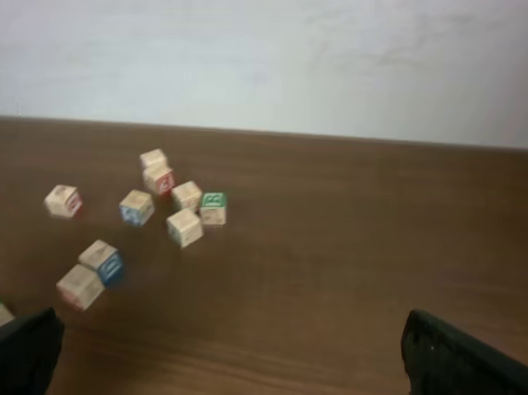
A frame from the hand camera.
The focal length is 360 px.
<question>Edge to edge, how wide is the pale block seen at (79, 286)? Give it in centimetres.</question>
<answer>4.4 centimeters</answer>
